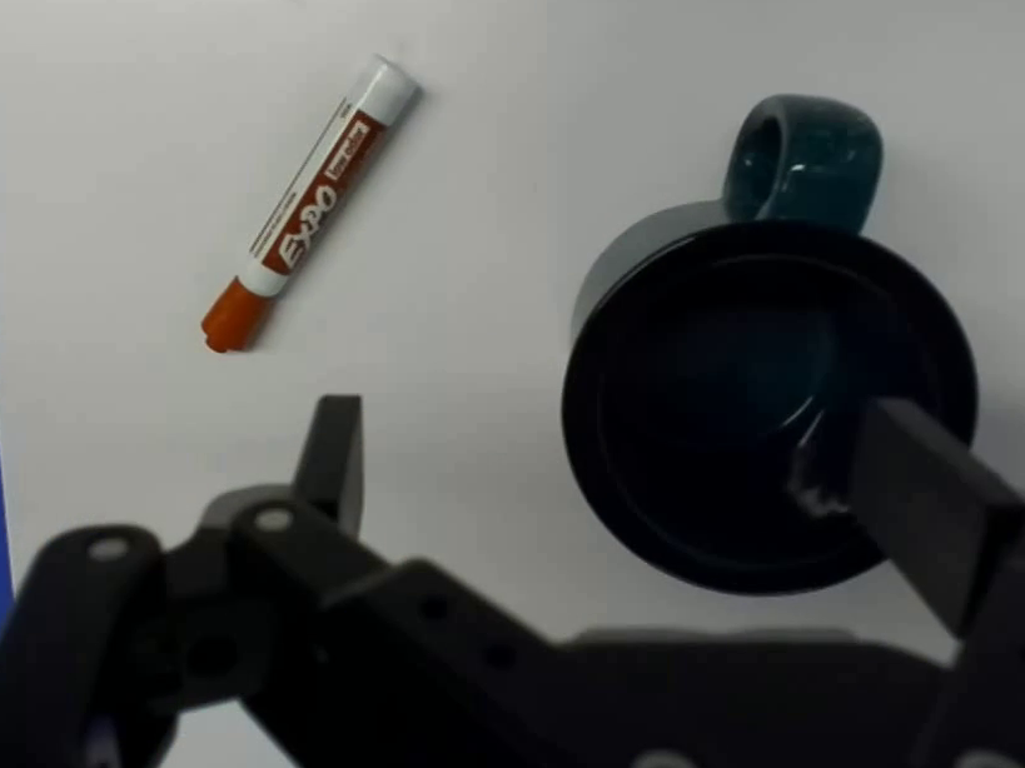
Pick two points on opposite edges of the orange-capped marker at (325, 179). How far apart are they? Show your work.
Actual size ≈ 12.2 cm
Endpoints: (210, 349), (401, 68)
Size in pixels = √((401 − 210)² + (349 − 68)²) = 340 px
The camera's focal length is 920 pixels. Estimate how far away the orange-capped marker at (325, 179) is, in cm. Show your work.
Distance from the camera = focal length × actual size ÷ size in pixels = 920 × 12.2 ÷ 340 = 33.0 cm
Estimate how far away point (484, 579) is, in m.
0.357
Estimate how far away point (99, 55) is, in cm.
32.4
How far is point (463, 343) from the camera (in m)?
0.334
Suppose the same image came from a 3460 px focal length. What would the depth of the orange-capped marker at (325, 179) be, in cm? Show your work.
Distance from the camera = focal length × actual size ÷ size in pixels = 3460 × 12.2 ÷ 340 = 124.2 cm
